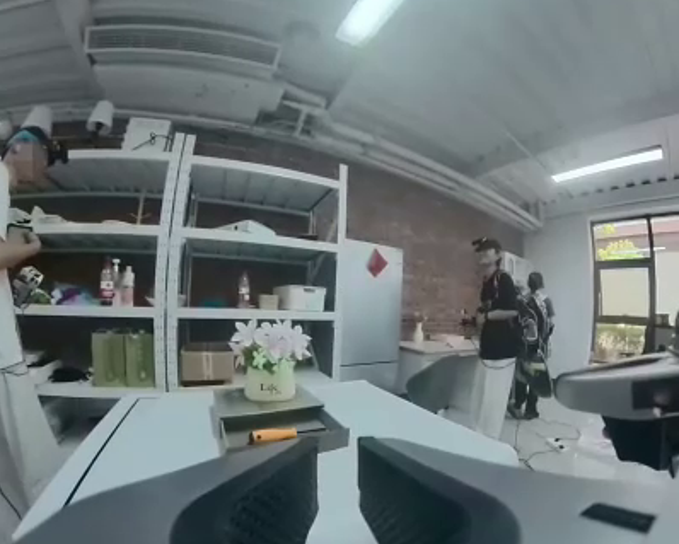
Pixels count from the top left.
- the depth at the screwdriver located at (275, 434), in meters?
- Close to 0.421 meters.
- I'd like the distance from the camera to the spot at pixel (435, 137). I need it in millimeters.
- The spot at pixel (435, 137) sits about 2579 millimeters away.
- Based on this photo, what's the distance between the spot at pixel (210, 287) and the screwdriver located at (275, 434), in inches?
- About 64.1 inches.
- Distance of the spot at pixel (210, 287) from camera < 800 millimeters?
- no
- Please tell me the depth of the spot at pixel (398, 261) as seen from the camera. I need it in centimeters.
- 189.0 centimeters from the camera.
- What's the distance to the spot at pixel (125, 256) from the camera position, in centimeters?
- That's 153.6 centimeters.
